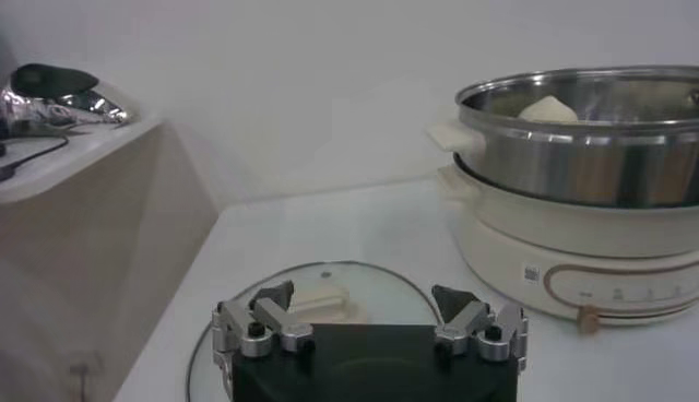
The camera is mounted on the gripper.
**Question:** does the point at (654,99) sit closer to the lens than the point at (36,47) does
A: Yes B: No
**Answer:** A

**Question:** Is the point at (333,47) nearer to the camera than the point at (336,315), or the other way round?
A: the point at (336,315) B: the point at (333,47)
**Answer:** A

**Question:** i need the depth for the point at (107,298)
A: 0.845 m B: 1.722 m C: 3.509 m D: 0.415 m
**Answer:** A

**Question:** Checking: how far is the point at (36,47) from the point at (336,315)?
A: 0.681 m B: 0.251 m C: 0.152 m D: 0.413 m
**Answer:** A

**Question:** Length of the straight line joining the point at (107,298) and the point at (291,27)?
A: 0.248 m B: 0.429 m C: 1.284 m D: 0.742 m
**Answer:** D

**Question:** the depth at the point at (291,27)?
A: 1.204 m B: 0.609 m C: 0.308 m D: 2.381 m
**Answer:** B

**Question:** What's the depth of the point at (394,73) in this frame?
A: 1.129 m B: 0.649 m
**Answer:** B

